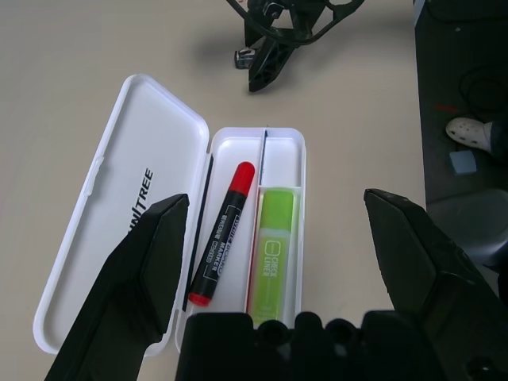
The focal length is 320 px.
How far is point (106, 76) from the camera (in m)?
0.363
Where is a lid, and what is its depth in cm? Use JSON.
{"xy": [119, 198], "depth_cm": 21.3}
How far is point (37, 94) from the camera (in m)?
0.357
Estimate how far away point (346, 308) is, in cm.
22.8
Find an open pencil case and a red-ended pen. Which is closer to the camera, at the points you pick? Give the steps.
Open pencil case: pixel (297, 136), depth ≈ 29.1 cm
Red-ended pen: pixel (222, 233), depth ≈ 24.6 cm
Depths: 24.6 < 29.1
Closer to the camera: red-ended pen
